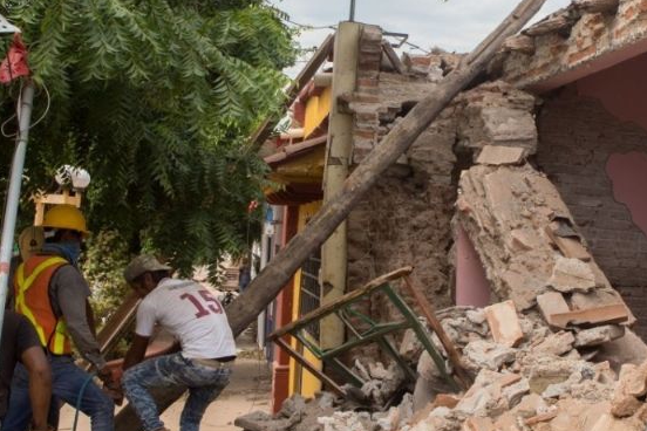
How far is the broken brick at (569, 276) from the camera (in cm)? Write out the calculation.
Opposite edges: (547, 279), (596, 279)
Real size ≈ 32.7 cm
Apparent size = 596 - 547 = 49 px
Focal length ≈ 1110 px
Depth = focal length * real size / apparent size = 1110 * 32.7 / 49 = 740.8 cm
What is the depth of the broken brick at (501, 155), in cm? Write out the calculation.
Opposite edges: (477, 155), (527, 156)
Real size ≈ 37.6 cm
Apparent size = sqrt((527 - 477)^2 + (156 - 155)^2) = 50 px
Depth = focal length * real size / apparent size = 1110 * 37.6 / 50 = 834.7 cm
